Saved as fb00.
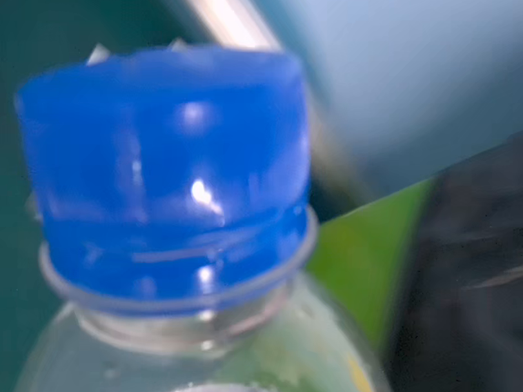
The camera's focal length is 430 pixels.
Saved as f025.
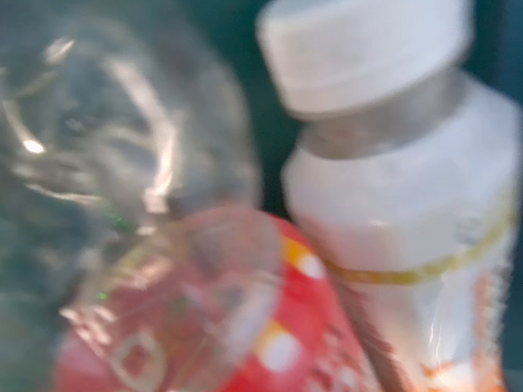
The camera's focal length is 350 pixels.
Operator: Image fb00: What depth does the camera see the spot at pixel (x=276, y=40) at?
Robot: 521 millimeters
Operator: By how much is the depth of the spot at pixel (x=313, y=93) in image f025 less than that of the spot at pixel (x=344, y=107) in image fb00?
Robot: 475 millimeters
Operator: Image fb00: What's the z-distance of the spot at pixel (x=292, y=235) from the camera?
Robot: 83 millimeters
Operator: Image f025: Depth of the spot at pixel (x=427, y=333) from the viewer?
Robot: 88 millimeters
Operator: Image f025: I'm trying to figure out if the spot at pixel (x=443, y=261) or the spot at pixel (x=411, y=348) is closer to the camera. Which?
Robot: the spot at pixel (x=443, y=261)
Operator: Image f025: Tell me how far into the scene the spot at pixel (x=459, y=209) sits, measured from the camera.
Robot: 69 millimeters
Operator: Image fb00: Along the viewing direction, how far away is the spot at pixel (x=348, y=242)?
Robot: 401 millimeters
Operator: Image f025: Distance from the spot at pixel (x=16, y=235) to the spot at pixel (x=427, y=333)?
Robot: 103 millimeters
